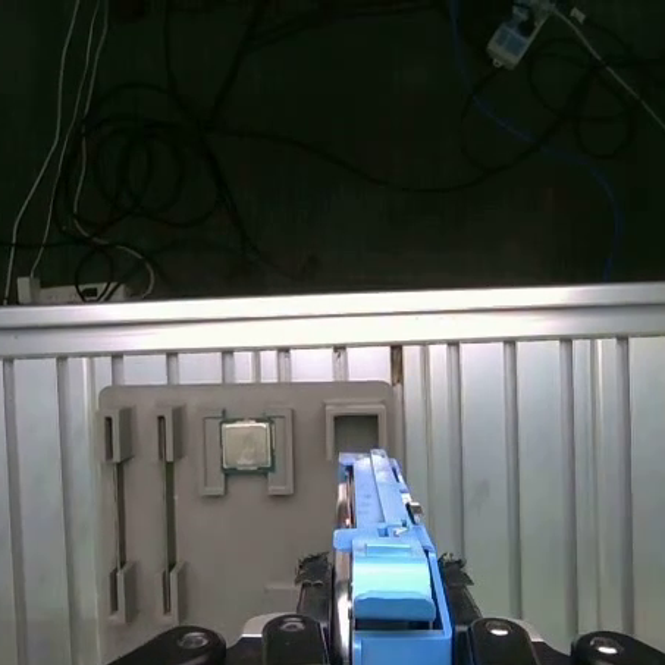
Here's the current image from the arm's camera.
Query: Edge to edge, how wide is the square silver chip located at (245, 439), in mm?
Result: 34 millimeters
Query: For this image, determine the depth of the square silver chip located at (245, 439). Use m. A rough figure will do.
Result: 0.39 meters
